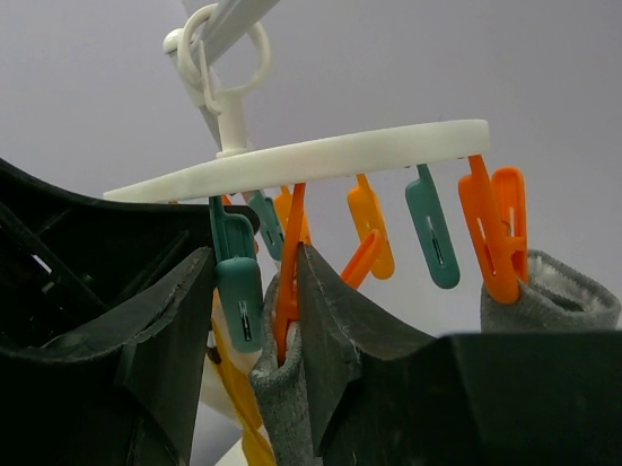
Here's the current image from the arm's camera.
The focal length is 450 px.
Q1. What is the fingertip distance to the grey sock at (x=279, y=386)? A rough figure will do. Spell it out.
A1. Four centimetres.

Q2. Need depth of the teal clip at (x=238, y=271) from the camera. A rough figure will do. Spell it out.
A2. Fifteen centimetres.

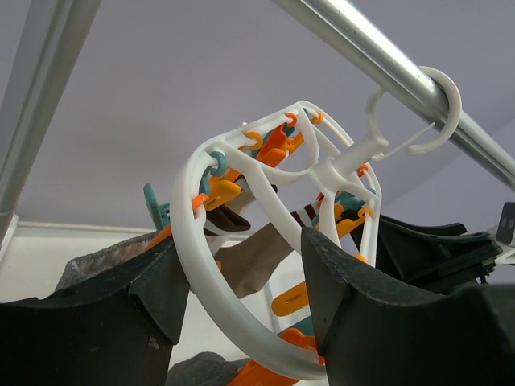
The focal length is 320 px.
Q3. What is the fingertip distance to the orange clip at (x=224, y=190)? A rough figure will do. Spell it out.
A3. Three centimetres.

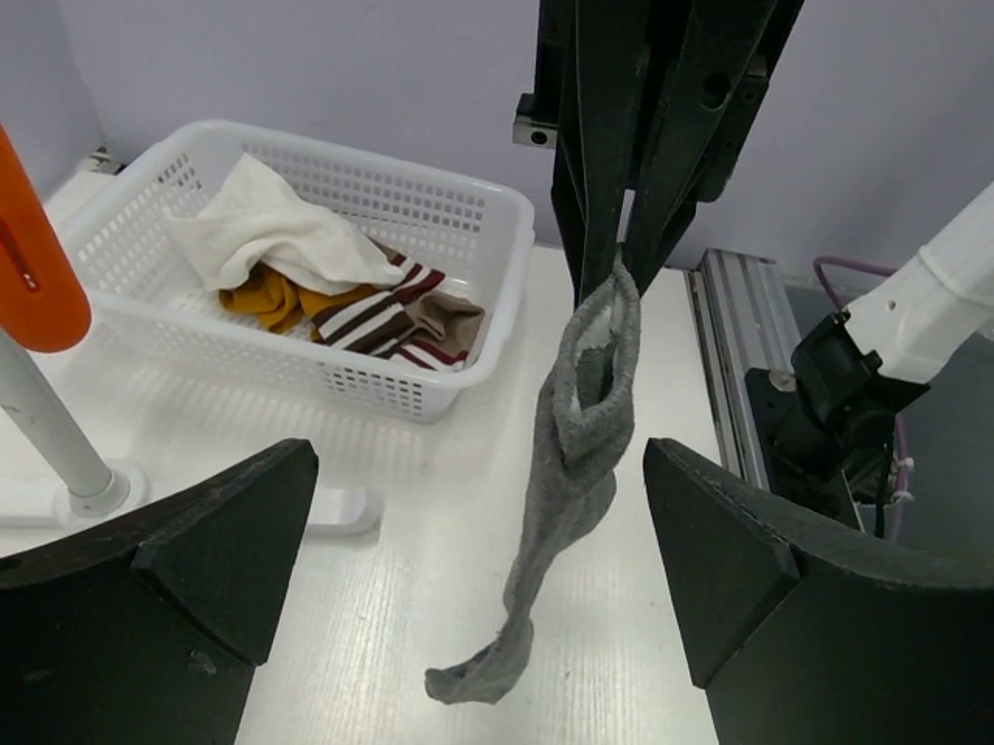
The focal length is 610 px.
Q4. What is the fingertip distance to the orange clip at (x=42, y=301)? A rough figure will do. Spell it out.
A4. Twenty centimetres.

